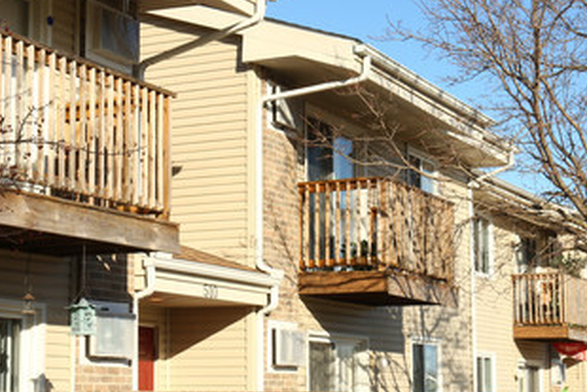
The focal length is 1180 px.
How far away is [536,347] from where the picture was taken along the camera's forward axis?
2592 cm

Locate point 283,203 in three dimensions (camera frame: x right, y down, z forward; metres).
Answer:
(-0.14, 0.10, 15.52)

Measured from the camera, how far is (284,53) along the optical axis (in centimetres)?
1477

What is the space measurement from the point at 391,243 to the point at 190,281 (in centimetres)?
370

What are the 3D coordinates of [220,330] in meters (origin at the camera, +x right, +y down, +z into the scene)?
(-0.92, 1.70, 14.77)

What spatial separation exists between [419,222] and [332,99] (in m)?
2.12

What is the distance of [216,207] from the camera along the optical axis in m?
15.1

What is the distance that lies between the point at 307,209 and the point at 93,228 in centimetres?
667

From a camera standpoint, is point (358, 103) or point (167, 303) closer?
point (167, 303)

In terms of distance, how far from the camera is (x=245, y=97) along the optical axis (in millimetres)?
15103

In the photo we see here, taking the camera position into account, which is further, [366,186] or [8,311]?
[366,186]

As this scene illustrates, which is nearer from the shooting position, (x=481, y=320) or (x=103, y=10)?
(x=103, y=10)

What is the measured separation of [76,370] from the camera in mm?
11024

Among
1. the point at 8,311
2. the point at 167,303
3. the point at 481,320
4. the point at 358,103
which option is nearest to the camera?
the point at 8,311

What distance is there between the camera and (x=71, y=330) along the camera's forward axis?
10956 mm

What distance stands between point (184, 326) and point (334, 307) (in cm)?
276

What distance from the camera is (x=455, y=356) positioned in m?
20.6

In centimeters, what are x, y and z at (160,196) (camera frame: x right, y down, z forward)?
(-121, 0, 1058)

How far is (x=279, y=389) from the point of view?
14837 millimetres

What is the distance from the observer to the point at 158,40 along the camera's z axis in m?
15.8

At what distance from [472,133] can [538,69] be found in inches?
202

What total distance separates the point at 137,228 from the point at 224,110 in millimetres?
5296

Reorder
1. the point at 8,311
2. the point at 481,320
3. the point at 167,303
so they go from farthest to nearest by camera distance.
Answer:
the point at 481,320
the point at 167,303
the point at 8,311
